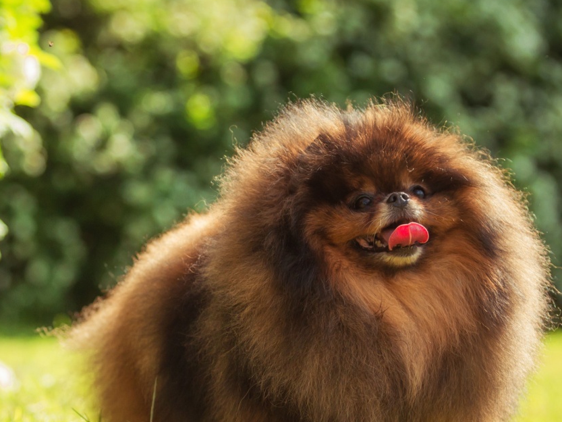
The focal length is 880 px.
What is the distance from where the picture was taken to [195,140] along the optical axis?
7779 millimetres

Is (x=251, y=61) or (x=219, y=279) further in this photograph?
(x=251, y=61)

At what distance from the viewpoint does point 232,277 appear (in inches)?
111

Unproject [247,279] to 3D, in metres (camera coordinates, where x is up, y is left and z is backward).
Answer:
(-0.22, 0.11, -2.79)

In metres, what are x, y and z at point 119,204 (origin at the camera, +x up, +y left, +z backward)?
(0.06, 1.41, -7.60)

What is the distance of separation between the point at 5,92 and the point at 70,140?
3.38m

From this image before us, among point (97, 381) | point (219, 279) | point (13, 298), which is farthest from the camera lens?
point (13, 298)

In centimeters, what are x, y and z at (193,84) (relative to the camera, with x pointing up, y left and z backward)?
(110, 77, -769)

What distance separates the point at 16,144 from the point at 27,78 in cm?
328

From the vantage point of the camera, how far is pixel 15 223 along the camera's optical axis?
7240mm

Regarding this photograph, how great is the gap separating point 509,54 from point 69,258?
4546 mm

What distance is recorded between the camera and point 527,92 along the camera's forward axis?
865 centimetres

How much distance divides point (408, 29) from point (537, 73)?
148 cm

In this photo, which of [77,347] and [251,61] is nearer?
[77,347]

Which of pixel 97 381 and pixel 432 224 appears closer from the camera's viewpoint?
pixel 432 224

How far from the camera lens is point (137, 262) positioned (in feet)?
11.7

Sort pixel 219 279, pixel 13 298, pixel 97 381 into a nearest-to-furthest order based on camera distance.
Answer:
pixel 219 279 → pixel 97 381 → pixel 13 298

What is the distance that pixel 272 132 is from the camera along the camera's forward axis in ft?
10.4

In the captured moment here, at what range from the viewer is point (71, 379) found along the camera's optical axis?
15.6 ft

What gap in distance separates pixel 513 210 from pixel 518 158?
5.37 meters

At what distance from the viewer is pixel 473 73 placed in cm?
863

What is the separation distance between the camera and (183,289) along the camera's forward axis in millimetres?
3116

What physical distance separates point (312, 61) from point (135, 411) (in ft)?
16.6
